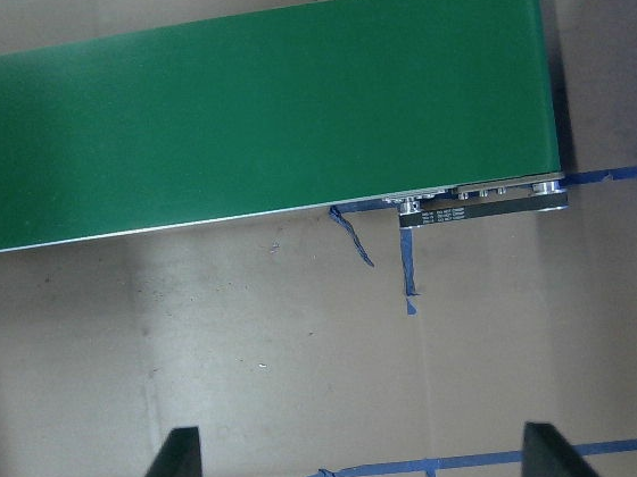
### depth from camera for the spot at (371, 235)
Use cm. No need to be exact. Digits only.
47

### Does the camera see the spot at (113, 361) from a shorter distance than the spot at (100, 66)? Reply YES or NO.
NO.

### Please estimate how far the spot at (138, 425) lies from the spot at (371, 235). Use cm. No need to be exact. Digits only.
28

### what is distance of the spot at (485, 403) to the camera
Use cm. No need to be exact. Digits only.
47

### What's the 3D distance the spot at (614, 318) to the spot at (113, 361) in cm? No need to be exact. Digits only.
45

### Distance of the spot at (614, 318) from the lens in cm? No need to be exact. Digits only.
46

### Estimate, in the real 3D scene, the distance from the spot at (571, 411) to the spot at (485, 403). Use cm. No need to be exact. Digits only.
8

